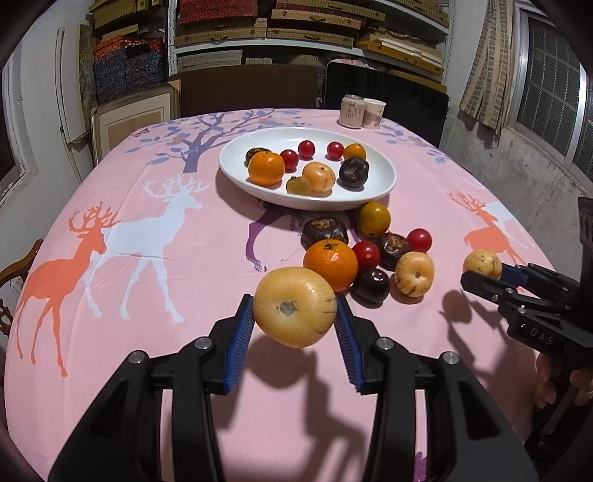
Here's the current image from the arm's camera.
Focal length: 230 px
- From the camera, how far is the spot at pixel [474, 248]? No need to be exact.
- The camera is 25 cm from the spot at pixel [474, 248].
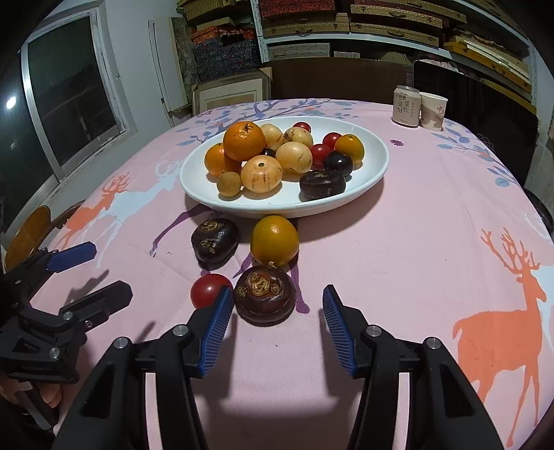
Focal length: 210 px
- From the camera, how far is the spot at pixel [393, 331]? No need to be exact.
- The camera is 12 cm from the spot at pixel [393, 331].
